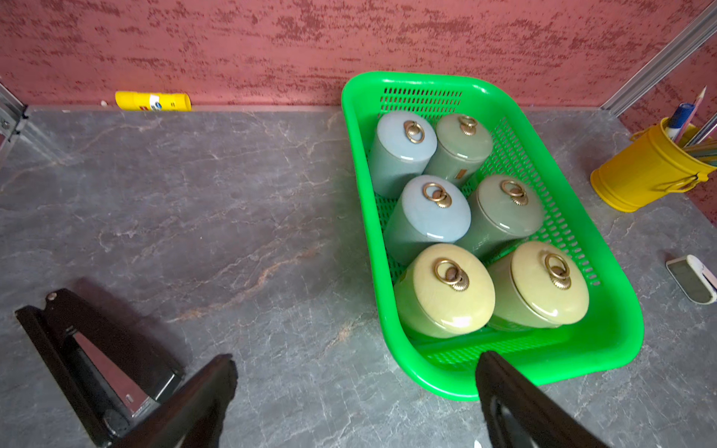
> With respect to the gripper, is the black stapler located on the left or on the right?
left
> In the robot's wrist image, does the tool tip move up or down to aim at the black stapler?
down
> I need to center on the bright green rectangular plastic basket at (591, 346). Shift left or right?
right
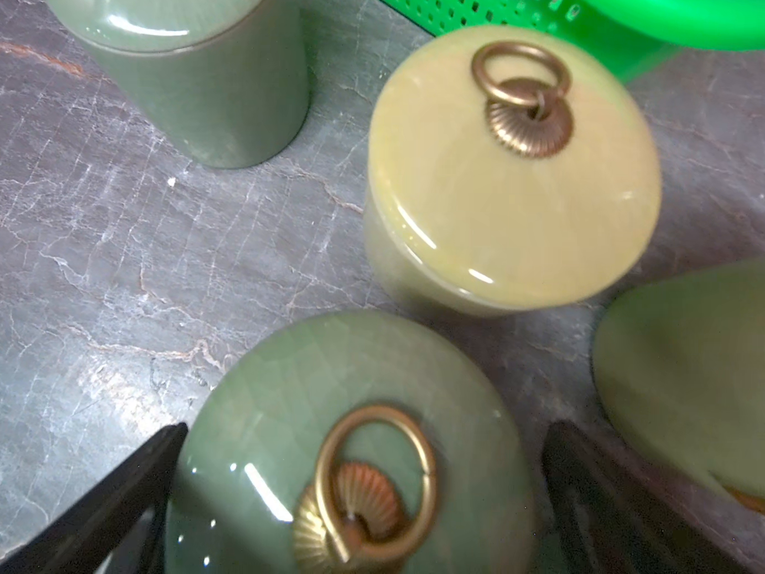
> In the robot's wrist image, does the tool tip move up or down to aim at the greenish canister at (350, 362)?
up
